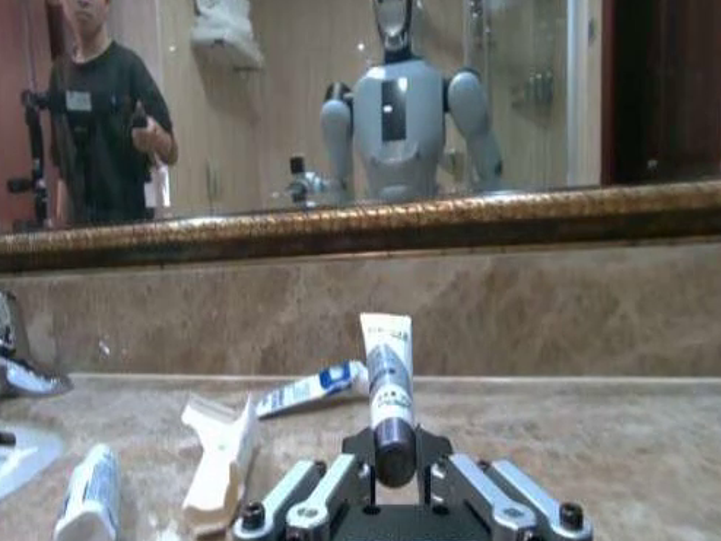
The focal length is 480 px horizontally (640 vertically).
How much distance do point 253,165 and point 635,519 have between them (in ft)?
9.670

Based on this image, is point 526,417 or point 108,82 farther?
point 108,82

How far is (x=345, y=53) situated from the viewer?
9.966ft

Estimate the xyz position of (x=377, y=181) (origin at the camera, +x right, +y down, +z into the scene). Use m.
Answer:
(0.053, -0.206, 1.485)

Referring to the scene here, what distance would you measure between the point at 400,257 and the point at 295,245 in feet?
0.482

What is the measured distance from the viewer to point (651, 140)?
60.08 inches

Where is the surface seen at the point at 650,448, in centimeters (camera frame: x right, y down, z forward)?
(26.6, 12.3, 42.3)

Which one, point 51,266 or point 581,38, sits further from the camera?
point 581,38

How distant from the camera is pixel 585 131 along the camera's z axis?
1887 millimetres

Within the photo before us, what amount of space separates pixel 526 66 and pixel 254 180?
1.674 metres

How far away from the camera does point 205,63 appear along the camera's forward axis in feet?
8.800

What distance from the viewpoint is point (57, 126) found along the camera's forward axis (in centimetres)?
165.0

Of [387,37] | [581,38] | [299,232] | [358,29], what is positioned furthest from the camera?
[358,29]

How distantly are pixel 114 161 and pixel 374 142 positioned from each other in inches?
37.65

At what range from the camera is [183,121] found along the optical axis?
2.426 meters

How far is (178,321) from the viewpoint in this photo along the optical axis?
0.717 m

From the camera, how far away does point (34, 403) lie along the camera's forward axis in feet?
2.196

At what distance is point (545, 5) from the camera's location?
240.5 centimetres

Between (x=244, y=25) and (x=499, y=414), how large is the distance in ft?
8.711

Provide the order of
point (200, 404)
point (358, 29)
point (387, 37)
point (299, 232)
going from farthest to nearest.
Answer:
point (358, 29) > point (387, 37) > point (299, 232) > point (200, 404)

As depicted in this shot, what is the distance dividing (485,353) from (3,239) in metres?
0.759

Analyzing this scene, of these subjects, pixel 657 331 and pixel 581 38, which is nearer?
pixel 657 331

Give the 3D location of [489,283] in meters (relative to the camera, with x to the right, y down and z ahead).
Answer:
(0.166, 0.013, 0.605)
